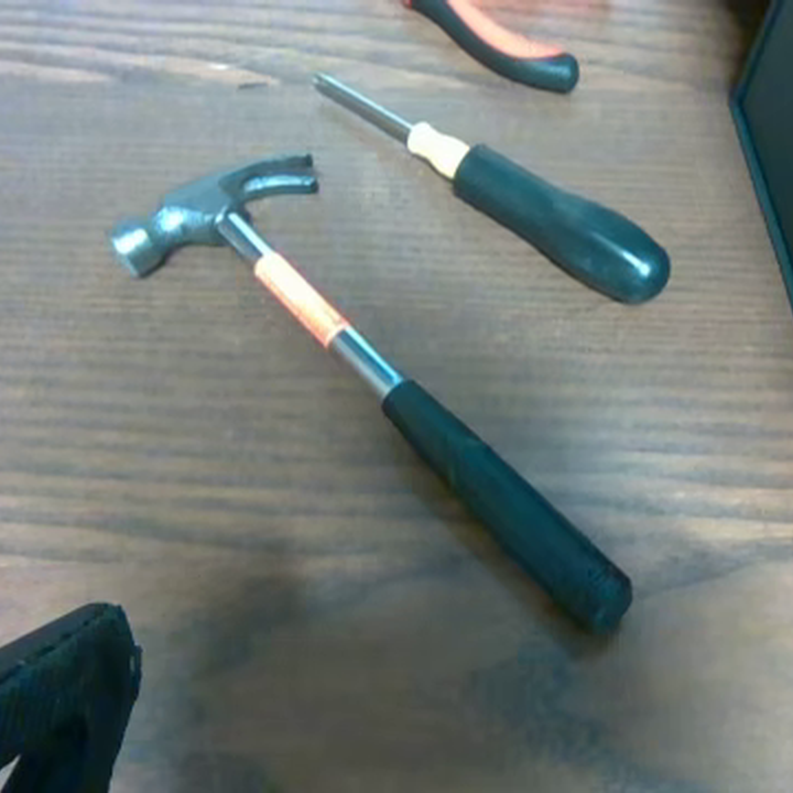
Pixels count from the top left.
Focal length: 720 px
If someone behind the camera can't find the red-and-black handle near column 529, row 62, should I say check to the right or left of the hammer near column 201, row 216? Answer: right
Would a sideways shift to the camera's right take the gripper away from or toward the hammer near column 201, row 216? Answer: away from
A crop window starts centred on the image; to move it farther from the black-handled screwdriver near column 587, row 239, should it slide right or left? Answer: left
